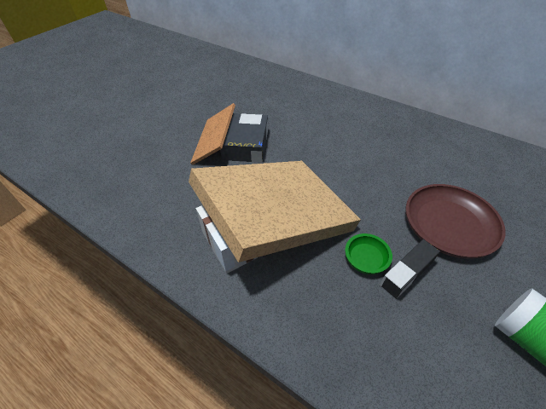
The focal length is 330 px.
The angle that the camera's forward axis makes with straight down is 41°.
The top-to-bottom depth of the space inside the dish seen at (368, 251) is 1 cm.
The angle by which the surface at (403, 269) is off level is 0°.
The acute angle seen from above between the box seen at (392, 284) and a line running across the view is 40°.
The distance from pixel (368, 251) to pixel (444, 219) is 13 cm.
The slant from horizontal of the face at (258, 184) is 21°.
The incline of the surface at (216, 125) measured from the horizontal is 35°.
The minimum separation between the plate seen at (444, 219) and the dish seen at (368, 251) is 5 cm.
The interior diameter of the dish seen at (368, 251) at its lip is 5 cm.
